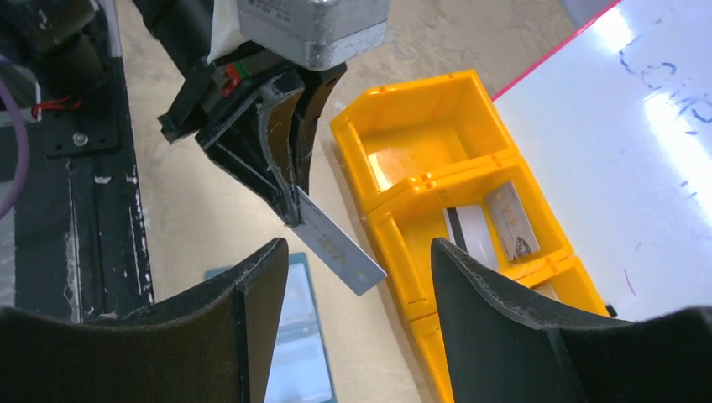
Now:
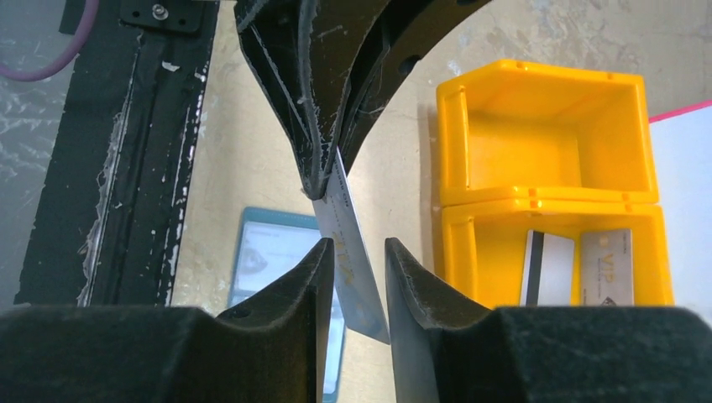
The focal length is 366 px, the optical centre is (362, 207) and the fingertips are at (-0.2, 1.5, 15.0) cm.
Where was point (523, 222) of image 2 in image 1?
[435, 204]
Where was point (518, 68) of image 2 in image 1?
[382, 91]
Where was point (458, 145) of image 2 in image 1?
[361, 163]
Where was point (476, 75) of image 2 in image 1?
[355, 106]
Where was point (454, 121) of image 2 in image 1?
[351, 145]
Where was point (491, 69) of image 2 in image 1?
[364, 98]
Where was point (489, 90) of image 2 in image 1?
[370, 113]
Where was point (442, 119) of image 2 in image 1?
[342, 147]
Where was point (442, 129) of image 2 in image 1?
[345, 155]
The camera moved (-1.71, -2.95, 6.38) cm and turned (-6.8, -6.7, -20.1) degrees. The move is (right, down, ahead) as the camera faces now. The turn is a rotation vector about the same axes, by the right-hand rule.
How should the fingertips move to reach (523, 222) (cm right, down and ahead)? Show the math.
In image 1: (435, 204)
Lens distortion: small
With the camera's turn undone = (435, 204) rotated by (6.8, 6.7, 20.1) degrees = (484, 194)
Disparity in x = 484 - 523 = -39 px
Pixels from centre = 484 - 362 = 122 px
Depth = (focal length * move right - pixels from centre * move ahead) / disparity = (366 * (-1.71) - 122 * 6.38) / (-39) = (-625.86 - 778.36) / (-39) = -1404.22 / (-39) = 36.0 cm
Right of the camera = (x - centre x) * depth / focal length = (523 - 362) * 36.0 / 366 = 15.8 cm
Down from the camera = (y - centre y) * depth / focal length = (222 - 207) * 36.0 / 366 = 1.5 cm
Offset = (right, down, depth) - fingertips = (15.8, 1.5, 36.0) - (-0.2, 1.5, 15.0) = (16.0, 0.0, 21.0) cm
Between the fingers? no
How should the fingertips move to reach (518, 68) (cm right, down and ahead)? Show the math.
In image 1: (382, 91)
Lens distortion: small
With the camera's turn undone = (382, 91) rotated by (6.8, 6.7, 20.1) degrees = (476, 62)
Disparity in x = 476 - 518 = -42 px
Pixels from centre = 476 - 362 = 114 px
Depth = (focal length * move right - pixels from centre * move ahead) / disparity = (366 * (-1.71) - 114 * 6.38) / (-42) = (-625.86 - 727.32) / (-42) = -1353.18 / (-42) = 32.2 cm
Right of the camera ≈ 13.8 cm
Down from the camera ≈ -12.3 cm
Offset = (right, down, depth) - fingertips = (13.8, -12.3, 32.2) - (-0.2, 1.5, 15.0) = (14.0, -13.8, 17.2) cm
Between the fingers? no
